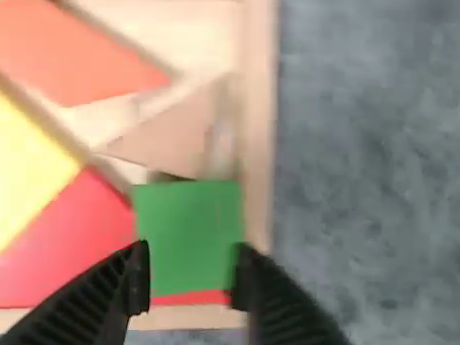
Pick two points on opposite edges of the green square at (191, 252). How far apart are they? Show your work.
Actual span ≈ 3.5 cm
Edge pixels: (186, 181), (195, 291)
Apparent span = √((195 - 186)² + (291 - 181)²) = 110 px
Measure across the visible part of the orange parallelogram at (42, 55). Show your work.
Actual span ≈ 2.7 cm
Edge pixels: (26, 85), (68, 10)
Apparent span = √((68 - 26)² + (85 - 10)²) = 86 px
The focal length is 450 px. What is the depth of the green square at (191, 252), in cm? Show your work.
Distance = focal length · actual span / apparent span = 450 · 3.5 / 110 = 14.3 cm
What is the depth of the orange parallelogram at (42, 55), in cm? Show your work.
Distance = focal length · actual span / apparent span = 450 · 2.7 / 86 = 14.1 cm
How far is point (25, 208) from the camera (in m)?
0.150
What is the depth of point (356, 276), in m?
0.169
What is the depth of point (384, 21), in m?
0.151
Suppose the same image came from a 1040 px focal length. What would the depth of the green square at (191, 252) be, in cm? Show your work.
Distance = focal length · actual span / apparent span = 1040 · 3.5 / 110 = 33.1 cm
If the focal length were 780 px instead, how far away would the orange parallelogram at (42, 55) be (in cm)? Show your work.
Distance = focal length · actual span / apparent span = 780 · 2.7 / 86 = 24.5 cm
